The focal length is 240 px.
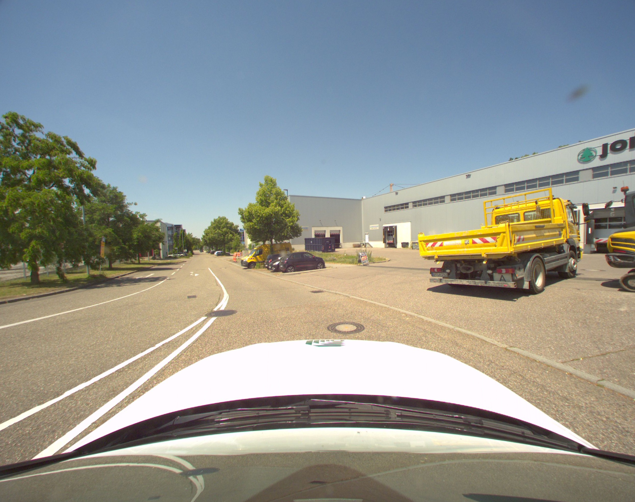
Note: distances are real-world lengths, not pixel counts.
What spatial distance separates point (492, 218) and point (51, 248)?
2107 centimetres

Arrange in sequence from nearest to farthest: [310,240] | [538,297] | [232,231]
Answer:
1. [538,297]
2. [310,240]
3. [232,231]

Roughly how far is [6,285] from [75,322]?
1291 centimetres

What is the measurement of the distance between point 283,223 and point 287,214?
107 cm

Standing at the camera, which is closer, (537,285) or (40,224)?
(537,285)

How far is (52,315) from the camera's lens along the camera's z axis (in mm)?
6419

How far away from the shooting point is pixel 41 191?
13.1m

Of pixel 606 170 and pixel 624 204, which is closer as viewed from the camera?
pixel 624 204

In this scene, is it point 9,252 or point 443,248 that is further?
point 9,252

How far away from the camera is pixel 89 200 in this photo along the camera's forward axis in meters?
15.8

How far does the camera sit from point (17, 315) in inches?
260

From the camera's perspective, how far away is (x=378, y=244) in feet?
171

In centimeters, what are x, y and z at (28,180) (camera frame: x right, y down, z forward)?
(-1690, -394, 1369)

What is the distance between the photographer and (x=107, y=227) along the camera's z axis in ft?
77.8

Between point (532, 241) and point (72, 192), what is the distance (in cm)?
2230

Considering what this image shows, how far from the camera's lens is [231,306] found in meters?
7.17

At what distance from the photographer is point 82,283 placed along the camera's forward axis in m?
14.0

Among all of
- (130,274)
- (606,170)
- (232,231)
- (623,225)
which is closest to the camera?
(623,225)

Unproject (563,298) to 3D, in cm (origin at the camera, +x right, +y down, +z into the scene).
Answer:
(575, 116, 566)

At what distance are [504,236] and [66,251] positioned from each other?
20.4 meters

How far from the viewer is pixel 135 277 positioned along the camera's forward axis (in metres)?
18.4

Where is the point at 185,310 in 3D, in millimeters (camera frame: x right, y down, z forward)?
(-3889, 1697, 6759)

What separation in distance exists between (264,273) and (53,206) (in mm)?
12619
